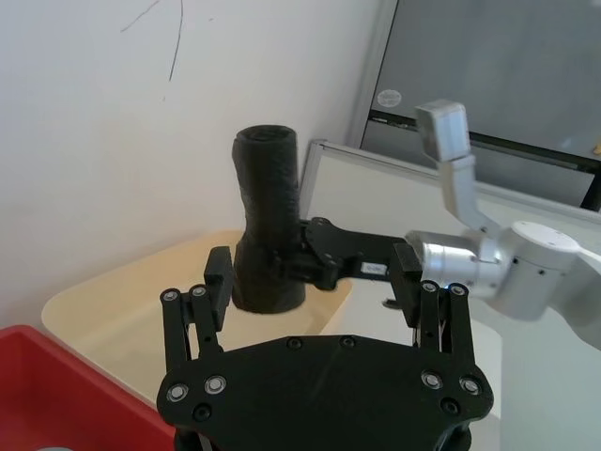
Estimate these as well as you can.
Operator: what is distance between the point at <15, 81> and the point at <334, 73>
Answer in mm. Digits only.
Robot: 657
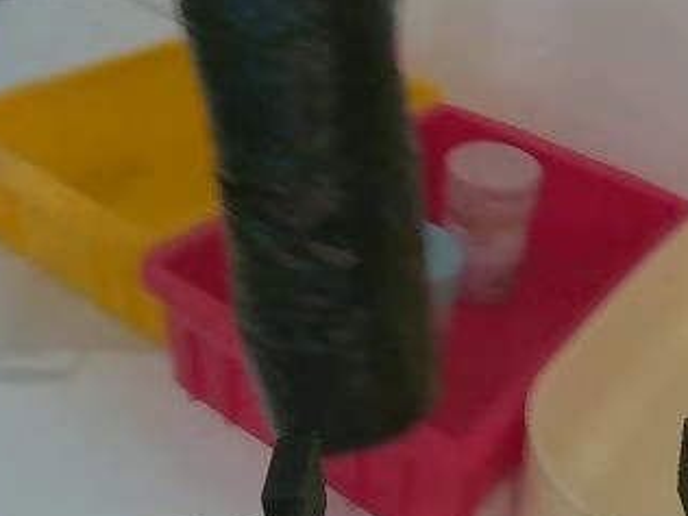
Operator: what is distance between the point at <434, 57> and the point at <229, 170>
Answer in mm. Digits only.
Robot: 443
